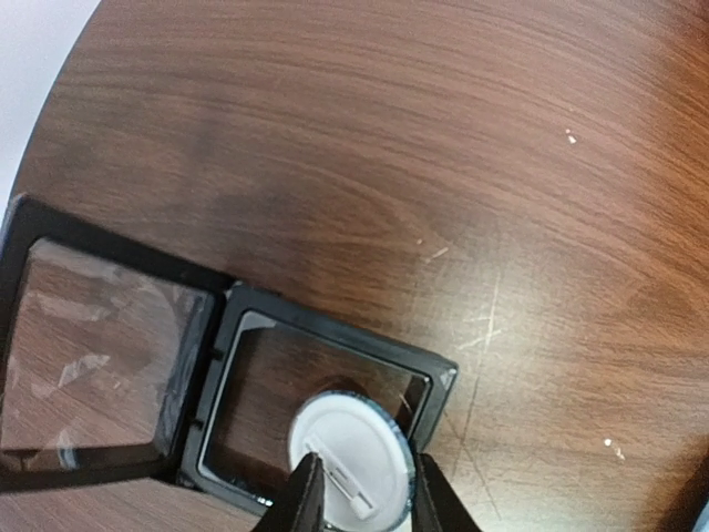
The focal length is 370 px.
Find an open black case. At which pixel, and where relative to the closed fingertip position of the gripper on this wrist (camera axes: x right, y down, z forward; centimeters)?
(334, 330), offset (-1.0, -3.7, 1.8)

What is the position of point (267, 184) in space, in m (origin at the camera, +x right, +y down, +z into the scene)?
(-0.032, -0.030, 0.116)

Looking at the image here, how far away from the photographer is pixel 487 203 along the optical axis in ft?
0.373

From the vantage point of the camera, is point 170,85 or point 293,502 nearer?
point 293,502

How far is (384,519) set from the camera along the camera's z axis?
0.267ft

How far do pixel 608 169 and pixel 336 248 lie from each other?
0.103m

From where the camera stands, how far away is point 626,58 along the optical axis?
0.117 m

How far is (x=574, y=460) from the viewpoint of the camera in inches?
4.18

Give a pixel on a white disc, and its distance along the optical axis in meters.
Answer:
[352, 444], 0.087 meters

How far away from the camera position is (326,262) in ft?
0.372

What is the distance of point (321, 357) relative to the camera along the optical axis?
0.364 feet

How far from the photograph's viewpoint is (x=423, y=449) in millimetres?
108

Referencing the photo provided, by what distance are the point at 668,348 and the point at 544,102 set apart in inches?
4.11

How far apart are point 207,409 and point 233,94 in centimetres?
11.0

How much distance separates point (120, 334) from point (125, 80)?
4.16 inches

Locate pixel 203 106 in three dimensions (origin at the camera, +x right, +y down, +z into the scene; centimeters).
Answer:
(-5.9, -6.3, 11.9)

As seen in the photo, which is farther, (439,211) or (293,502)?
(439,211)

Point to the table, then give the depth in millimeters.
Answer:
[443,133], 116 millimeters

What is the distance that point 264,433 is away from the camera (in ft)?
0.359
